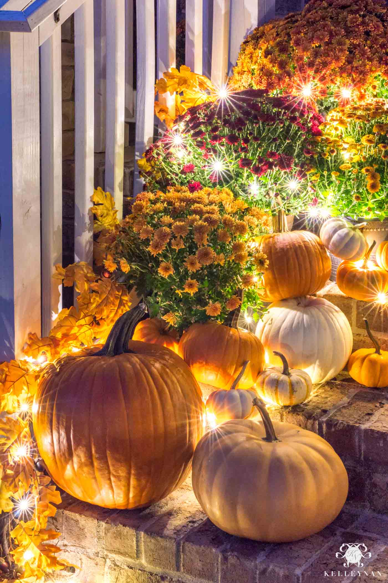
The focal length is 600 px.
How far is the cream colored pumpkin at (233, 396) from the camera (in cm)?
219.1
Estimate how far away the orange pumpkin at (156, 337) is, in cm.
257.4
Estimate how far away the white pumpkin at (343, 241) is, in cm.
268.6
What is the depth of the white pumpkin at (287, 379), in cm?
225.2
